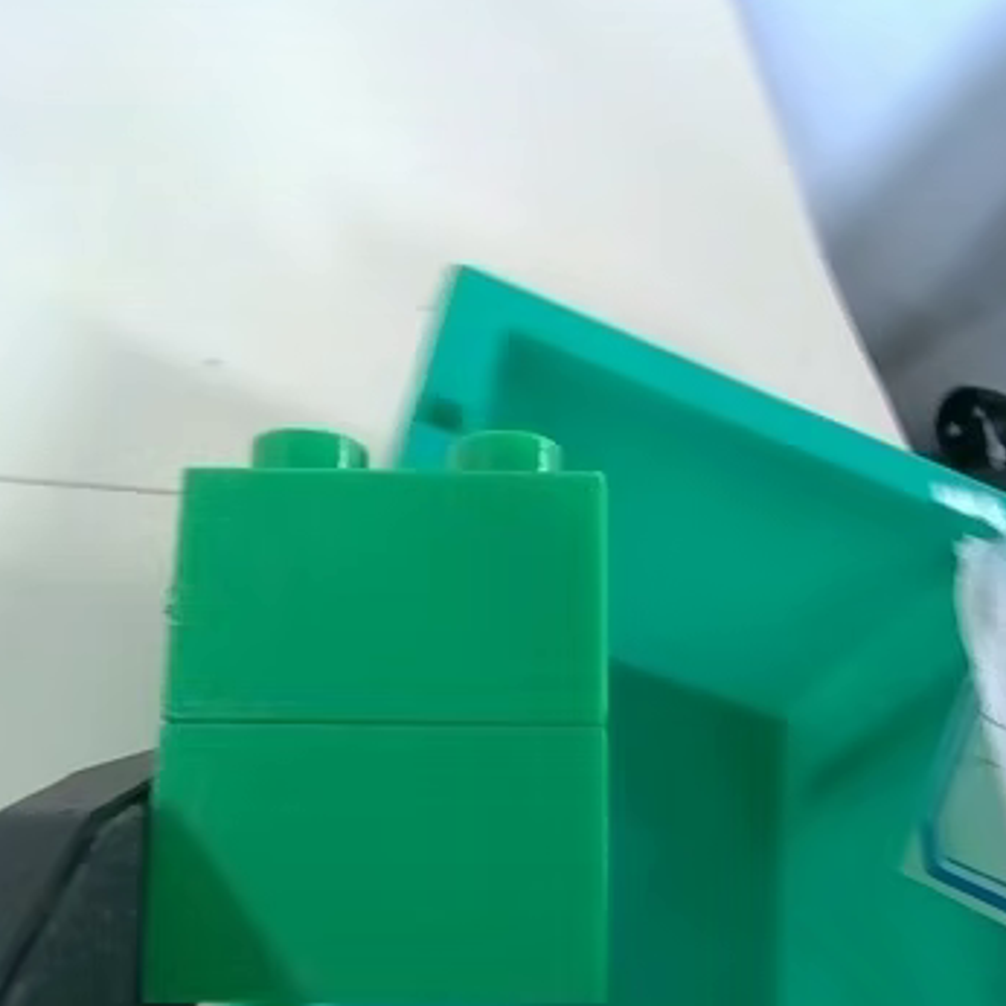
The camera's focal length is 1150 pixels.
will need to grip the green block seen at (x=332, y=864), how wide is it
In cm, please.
2.0 centimeters
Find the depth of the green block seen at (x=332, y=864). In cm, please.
8.5 centimeters
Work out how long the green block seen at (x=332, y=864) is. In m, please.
0.034 meters
